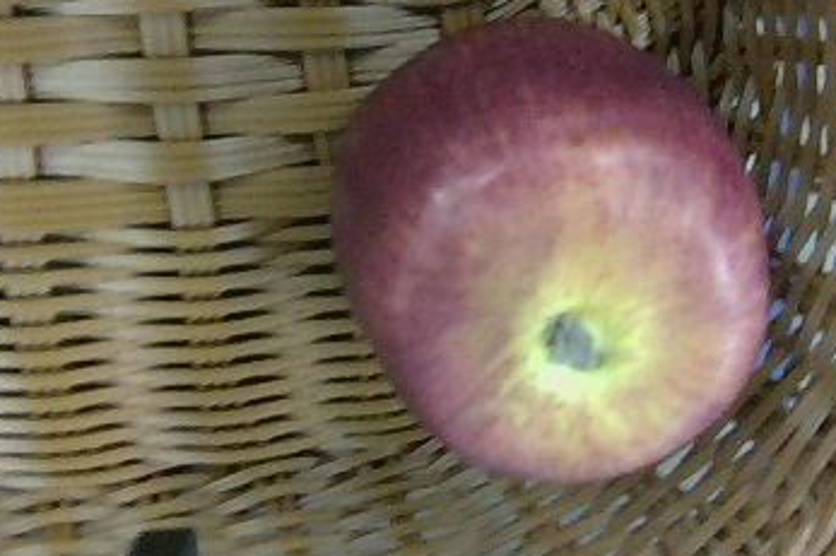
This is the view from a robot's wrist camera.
Prompt: Before I do anything, I need to know how wide the apple is.
a: 133 millimeters b: 67 millimeters
Response: b

Prompt: Let me know the depth of the apple.
a: 174 millimeters b: 113 millimeters c: 268 millimeters
Response: a

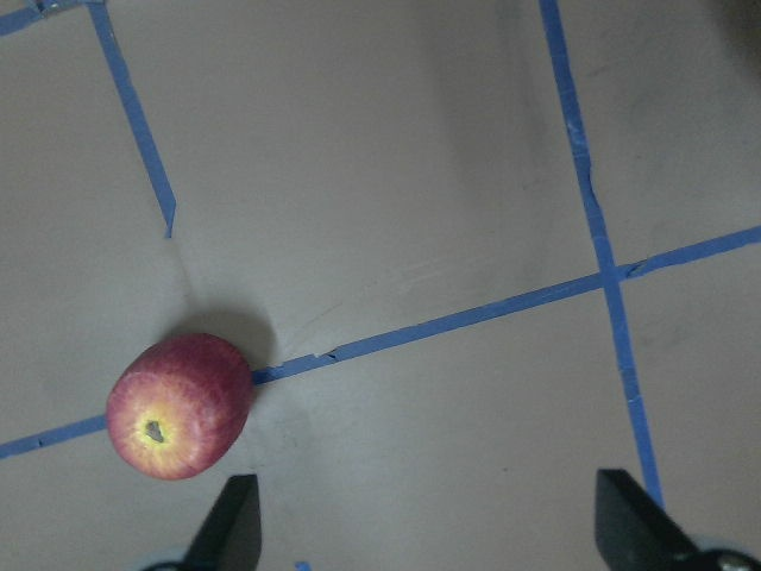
Prompt: Let me know the depth of the apple.
a: 136 millimeters b: 286 millimeters
Response: b

